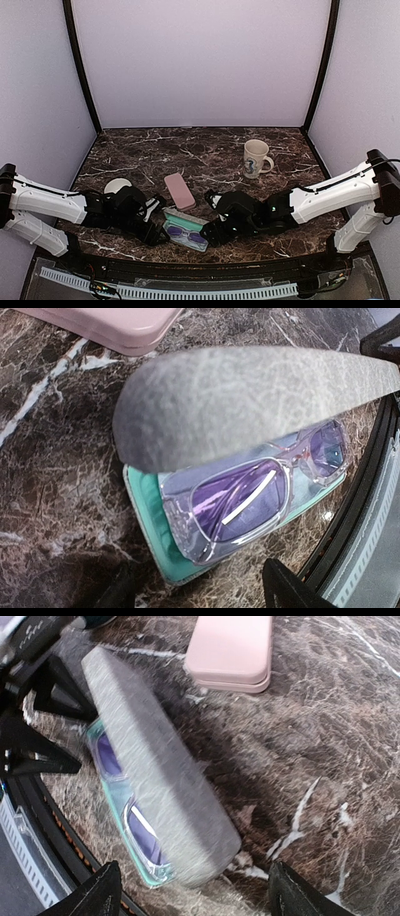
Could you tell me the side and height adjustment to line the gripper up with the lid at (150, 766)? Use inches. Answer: Left 0.8 inches, then up 1.9 inches.
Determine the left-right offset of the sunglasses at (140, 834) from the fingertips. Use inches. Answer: Left 1.5 inches.
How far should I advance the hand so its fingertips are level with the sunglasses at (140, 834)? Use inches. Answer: 1.7 inches.
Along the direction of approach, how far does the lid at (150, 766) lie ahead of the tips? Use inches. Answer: 0.7 inches.
